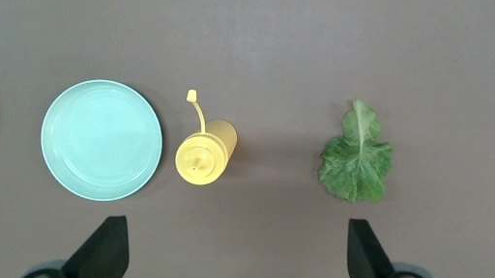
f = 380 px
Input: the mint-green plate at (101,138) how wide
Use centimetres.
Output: 19.8 centimetres
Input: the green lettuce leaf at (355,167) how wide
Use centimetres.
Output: 10.8 centimetres
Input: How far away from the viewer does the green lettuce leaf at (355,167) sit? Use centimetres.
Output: 61.2 centimetres
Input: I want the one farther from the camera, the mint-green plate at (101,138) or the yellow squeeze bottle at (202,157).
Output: the mint-green plate
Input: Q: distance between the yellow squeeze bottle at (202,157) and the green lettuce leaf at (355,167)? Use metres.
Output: 0.278 metres
